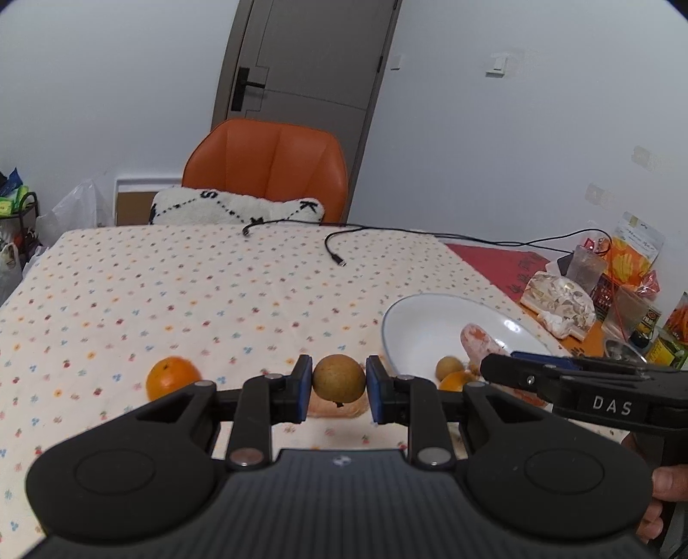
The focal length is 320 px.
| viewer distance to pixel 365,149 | 1.783 meters |
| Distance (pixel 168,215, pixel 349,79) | 1.351 meters |
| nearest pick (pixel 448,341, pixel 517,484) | pixel 517,484 |
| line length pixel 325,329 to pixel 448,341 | 0.134 meters |
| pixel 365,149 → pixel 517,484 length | 1.940 meters |
